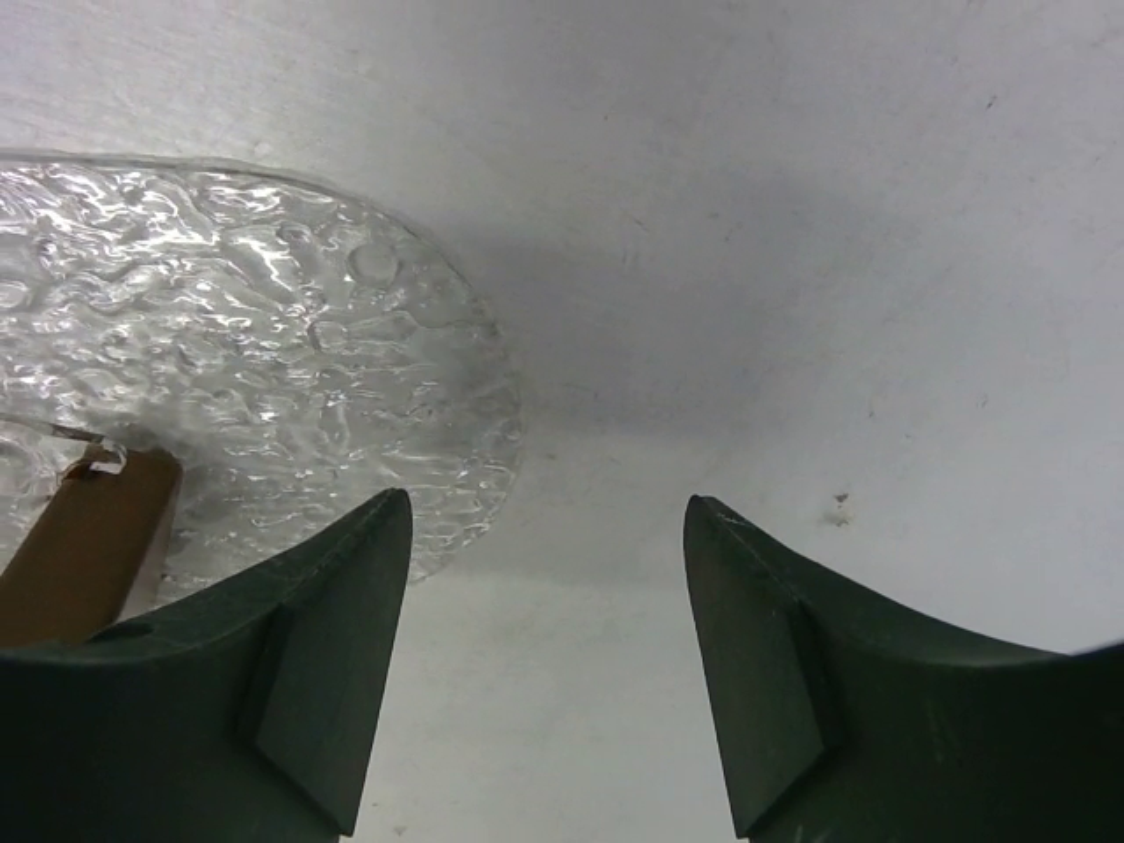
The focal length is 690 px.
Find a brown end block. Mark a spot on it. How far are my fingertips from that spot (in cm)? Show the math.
Where the fingertips would meet: at (544, 506), depth ≈ 14.9 cm
Brown end block: at (102, 525), depth ≈ 13.0 cm
Ahead = object depth − fingertip depth = 13.0 − 14.9 = -1.9 cm
Right of the fingertips ≈ -8.3 cm
Down from the fingertips ≈ 0.2 cm
Distance = √(ahead² + right² + down²) = √((-1.9)² + (-8.3)² + 0.2²) = 8.5 cm
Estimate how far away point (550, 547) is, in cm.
19.1
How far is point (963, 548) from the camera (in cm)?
21.9
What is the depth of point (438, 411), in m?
0.159
